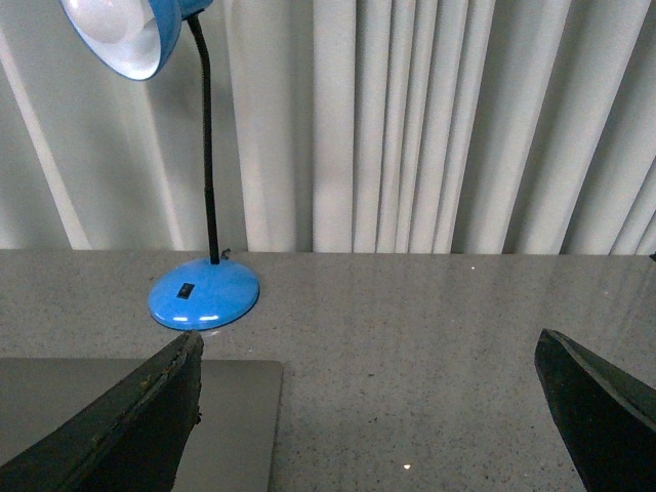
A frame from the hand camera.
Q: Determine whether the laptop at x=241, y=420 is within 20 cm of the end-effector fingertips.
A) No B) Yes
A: A) No
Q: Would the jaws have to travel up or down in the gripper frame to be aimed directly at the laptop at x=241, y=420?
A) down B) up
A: A) down
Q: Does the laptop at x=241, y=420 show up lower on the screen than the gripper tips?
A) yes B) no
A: A) yes
